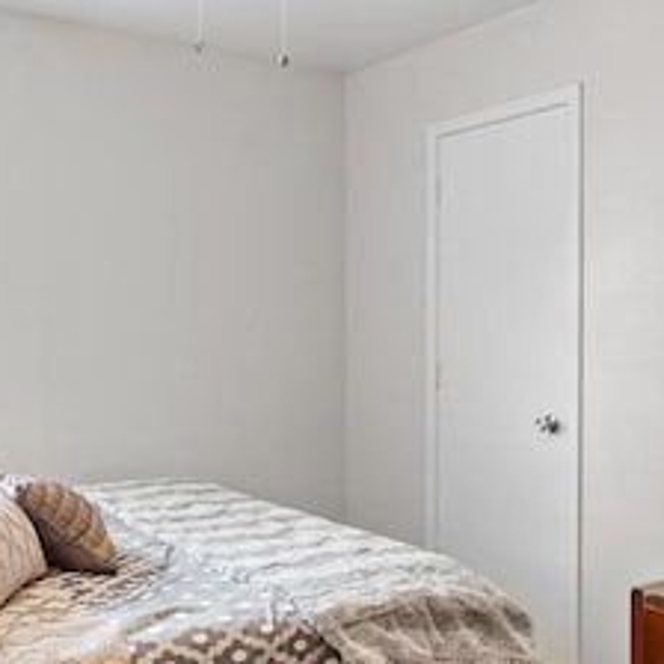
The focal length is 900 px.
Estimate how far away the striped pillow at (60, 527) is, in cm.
236.7
